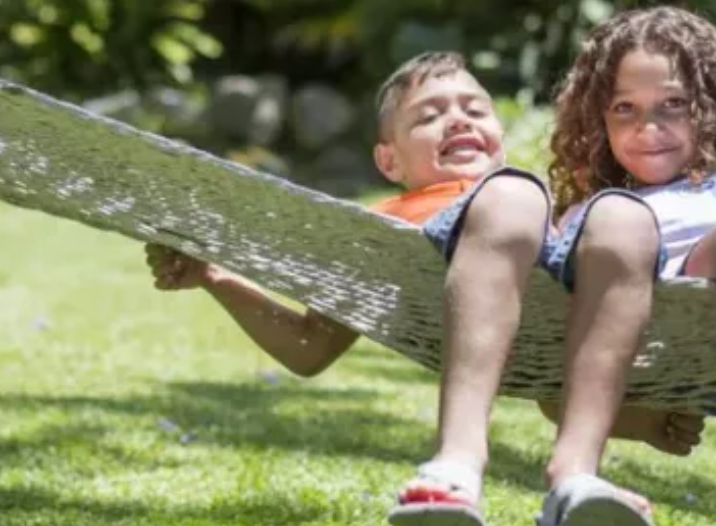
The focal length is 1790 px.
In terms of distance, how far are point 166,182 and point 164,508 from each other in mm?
1072

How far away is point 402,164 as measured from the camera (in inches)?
102

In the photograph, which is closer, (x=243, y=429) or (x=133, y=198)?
(x=133, y=198)

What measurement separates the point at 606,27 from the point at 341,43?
7.96 metres

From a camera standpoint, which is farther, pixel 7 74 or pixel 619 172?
pixel 7 74

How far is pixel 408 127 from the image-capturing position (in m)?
2.57

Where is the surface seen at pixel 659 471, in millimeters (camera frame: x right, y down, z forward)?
(592, 410, 3530)

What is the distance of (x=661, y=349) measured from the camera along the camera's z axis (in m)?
2.12

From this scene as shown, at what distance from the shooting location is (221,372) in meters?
4.57

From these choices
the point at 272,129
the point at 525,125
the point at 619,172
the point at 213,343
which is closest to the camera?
the point at 619,172

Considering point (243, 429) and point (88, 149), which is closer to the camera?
point (88, 149)

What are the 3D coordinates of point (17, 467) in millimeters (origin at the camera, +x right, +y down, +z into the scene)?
(-636, 382, 3359)

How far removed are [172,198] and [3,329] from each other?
3068 mm

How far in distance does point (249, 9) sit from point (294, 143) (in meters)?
1.69

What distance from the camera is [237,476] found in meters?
3.33

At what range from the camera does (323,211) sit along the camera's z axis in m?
2.07

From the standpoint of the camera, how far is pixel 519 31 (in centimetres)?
825

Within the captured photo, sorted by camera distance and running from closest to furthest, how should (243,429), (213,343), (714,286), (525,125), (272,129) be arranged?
1. (714,286)
2. (243,429)
3. (213,343)
4. (525,125)
5. (272,129)

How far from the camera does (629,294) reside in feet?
6.70

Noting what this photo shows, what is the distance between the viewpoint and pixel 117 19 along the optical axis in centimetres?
947

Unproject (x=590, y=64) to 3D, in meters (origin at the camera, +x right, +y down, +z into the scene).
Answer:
(0.32, -0.28, 2.48)

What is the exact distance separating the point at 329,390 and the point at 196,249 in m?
2.12

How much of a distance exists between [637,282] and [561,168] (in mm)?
523
